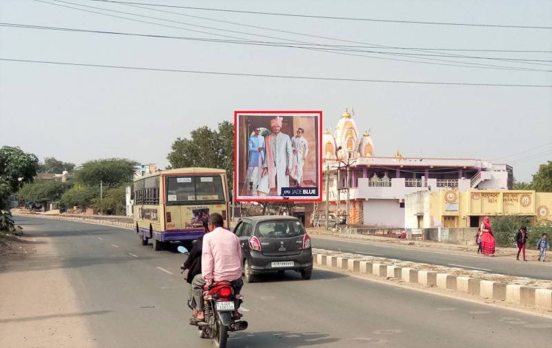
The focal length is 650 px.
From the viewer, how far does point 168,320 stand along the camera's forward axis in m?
10.5

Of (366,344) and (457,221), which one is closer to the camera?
(366,344)

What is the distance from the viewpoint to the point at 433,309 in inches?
442

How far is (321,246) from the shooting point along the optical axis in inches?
1270

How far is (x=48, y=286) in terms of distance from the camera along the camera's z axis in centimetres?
1591

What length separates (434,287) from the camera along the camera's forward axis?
14.9m

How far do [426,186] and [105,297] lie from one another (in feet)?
176

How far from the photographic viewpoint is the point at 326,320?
10266 mm

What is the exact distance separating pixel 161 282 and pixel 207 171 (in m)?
9.93

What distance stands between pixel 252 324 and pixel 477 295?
563cm

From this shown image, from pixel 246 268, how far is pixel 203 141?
53.6m

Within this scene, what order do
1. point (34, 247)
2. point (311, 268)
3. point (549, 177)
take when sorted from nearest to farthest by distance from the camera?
point (311, 268)
point (34, 247)
point (549, 177)

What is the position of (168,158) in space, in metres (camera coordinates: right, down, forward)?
(-11.38, -1.65, 68.94)

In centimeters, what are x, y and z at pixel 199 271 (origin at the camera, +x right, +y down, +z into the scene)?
(-102, 131, 873)

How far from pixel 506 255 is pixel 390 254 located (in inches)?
218

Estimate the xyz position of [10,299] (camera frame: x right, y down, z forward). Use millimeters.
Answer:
(-5618, 2652, 13766)

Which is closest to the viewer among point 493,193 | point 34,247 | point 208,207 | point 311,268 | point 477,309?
point 477,309

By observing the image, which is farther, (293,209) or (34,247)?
(293,209)

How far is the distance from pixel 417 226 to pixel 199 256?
153ft

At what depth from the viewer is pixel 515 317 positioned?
10.4m

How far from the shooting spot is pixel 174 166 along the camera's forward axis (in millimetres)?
68688

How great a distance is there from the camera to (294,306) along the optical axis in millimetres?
11758

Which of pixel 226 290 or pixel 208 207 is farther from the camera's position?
pixel 208 207
